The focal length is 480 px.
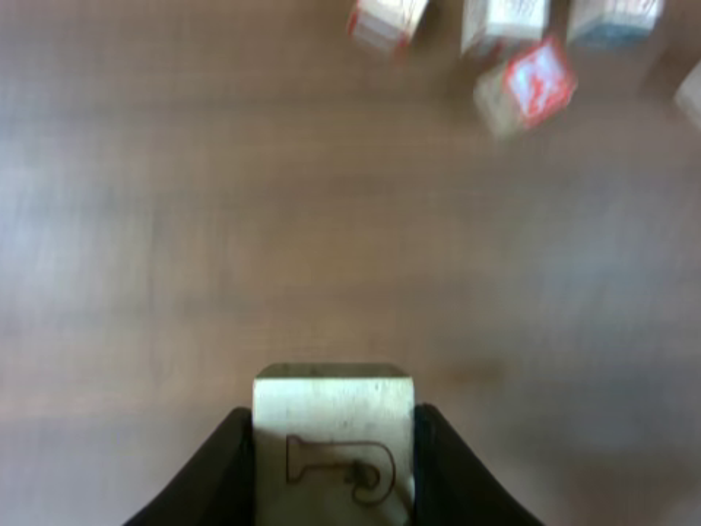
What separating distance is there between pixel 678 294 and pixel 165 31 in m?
0.327

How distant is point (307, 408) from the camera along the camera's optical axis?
89mm

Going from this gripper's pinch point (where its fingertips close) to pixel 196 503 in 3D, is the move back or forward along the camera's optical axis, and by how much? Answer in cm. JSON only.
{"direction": "back", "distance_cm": 3.6}

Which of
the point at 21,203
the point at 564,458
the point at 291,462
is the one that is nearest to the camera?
the point at 291,462

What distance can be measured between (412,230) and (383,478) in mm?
183

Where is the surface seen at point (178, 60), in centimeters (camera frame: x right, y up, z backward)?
(-8.5, 10.0, -23.1)

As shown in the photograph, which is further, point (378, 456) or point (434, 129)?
point (434, 129)

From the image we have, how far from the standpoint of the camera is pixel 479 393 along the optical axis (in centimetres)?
27.5

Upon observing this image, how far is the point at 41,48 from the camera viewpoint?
0.220 m

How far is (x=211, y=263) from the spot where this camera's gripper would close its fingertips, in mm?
166

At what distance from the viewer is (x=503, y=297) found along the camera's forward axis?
27.3cm

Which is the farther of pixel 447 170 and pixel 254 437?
pixel 447 170

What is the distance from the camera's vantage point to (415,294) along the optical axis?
263mm

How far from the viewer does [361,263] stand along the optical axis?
0.841 feet

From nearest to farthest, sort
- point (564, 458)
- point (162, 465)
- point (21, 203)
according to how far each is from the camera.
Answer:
point (21, 203), point (162, 465), point (564, 458)

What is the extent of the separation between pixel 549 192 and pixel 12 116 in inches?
11.12

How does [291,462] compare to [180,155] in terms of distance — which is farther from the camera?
[180,155]

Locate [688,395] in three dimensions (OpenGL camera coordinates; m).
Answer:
(0.213, -0.083, -0.303)

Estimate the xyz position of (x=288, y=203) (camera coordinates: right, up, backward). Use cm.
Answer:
(-3.3, 3.1, -24.7)

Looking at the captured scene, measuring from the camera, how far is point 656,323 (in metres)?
0.294

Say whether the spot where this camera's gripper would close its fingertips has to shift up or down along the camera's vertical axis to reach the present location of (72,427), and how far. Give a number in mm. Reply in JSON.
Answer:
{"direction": "down", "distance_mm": 51}

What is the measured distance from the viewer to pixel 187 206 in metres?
0.239

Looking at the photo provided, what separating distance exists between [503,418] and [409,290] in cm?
9.7

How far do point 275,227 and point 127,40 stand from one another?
0.380 feet

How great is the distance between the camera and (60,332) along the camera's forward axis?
0.760 feet

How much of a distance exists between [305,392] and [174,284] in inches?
6.77

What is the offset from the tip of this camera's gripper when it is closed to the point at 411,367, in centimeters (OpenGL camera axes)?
(3.8, -2.4, -17.1)
